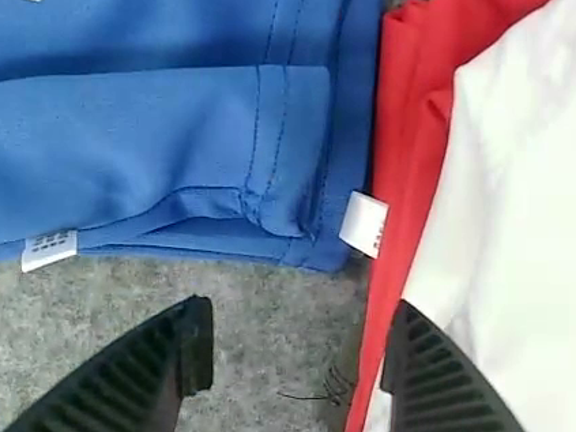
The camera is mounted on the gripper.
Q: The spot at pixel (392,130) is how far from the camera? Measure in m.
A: That's 0.166 metres.
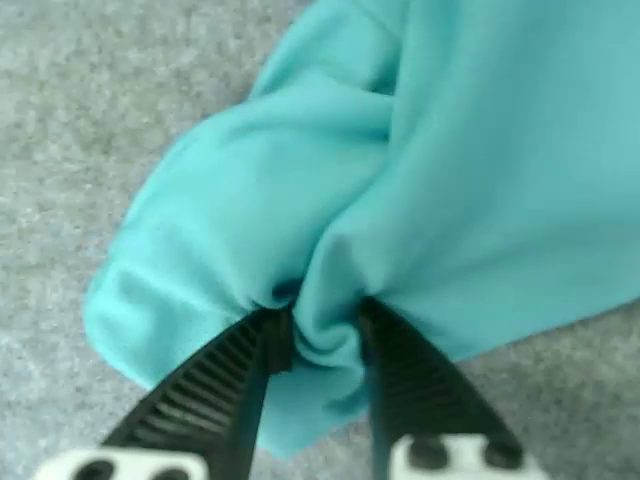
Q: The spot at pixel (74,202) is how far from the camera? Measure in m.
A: That's 0.128 metres.
